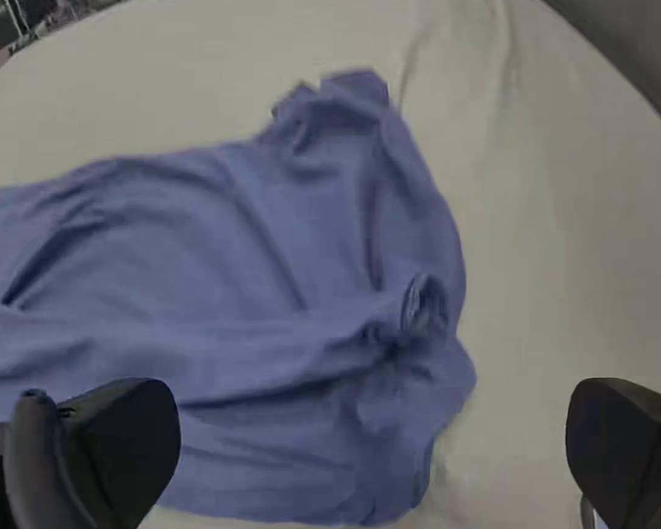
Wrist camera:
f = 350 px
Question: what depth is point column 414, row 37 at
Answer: Measured from the camera, point column 414, row 37 is 0.440 metres away.

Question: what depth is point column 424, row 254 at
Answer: Measured from the camera, point column 424, row 254 is 0.250 metres away.

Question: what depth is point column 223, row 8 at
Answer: Measured from the camera, point column 223, row 8 is 0.609 metres away.

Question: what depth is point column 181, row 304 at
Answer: Measured from the camera, point column 181, row 304 is 0.258 metres away.

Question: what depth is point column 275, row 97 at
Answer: Measured from the camera, point column 275, row 97 is 0.390 metres away.

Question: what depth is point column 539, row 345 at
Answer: Measured from the camera, point column 539, row 345 is 0.217 metres away.

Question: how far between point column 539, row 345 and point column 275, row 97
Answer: As the crow flies, point column 539, row 345 to point column 275, row 97 is 0.383 metres.

